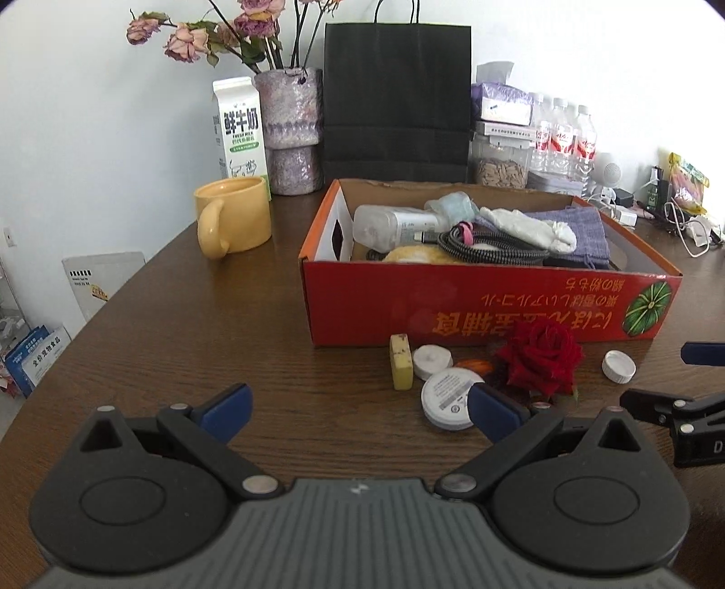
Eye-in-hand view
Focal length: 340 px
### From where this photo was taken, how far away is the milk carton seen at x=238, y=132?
Close to 482mm.

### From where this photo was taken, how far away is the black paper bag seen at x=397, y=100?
Close to 498mm.

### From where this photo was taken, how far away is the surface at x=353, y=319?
Close to 229mm.

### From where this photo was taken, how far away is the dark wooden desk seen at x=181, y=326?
Close to 271mm.

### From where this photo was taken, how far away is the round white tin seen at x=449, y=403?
Close to 185mm.

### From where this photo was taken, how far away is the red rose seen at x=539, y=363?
Close to 180mm.

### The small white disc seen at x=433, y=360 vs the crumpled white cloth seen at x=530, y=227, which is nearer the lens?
Should be the small white disc.

